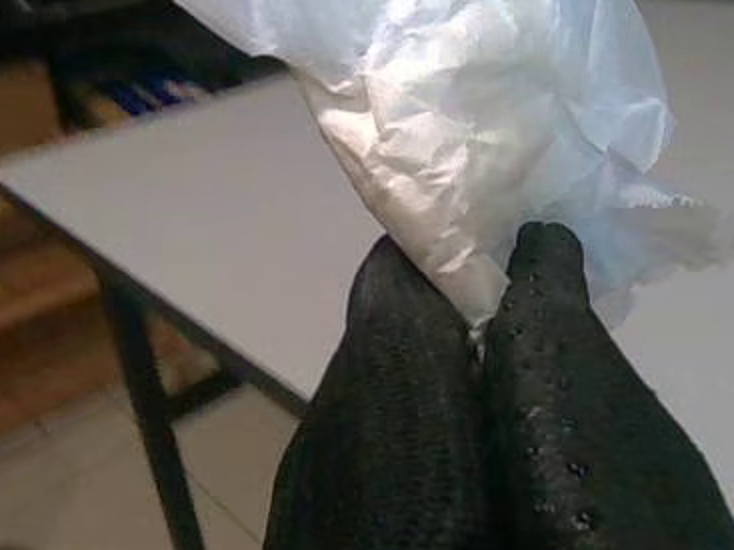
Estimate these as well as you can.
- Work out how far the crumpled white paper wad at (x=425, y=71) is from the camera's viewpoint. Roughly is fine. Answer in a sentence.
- The photo places the crumpled white paper wad at (x=425, y=71) at a depth of 86 mm.
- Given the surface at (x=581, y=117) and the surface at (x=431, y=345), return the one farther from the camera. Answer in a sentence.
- Comparing the surface at (x=431, y=345) and the surface at (x=581, y=117), the more distant object is the surface at (x=581, y=117).
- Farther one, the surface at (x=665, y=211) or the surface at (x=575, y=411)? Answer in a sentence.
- Out of the surface at (x=665, y=211) and the surface at (x=575, y=411), the one further from the camera is the surface at (x=665, y=211).
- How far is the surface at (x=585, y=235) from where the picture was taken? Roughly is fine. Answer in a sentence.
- In this image, the depth of the surface at (x=585, y=235) is roughly 99 mm.
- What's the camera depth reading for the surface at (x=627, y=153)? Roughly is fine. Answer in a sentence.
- Along the camera's viewing axis, the surface at (x=627, y=153) is 104 mm out.
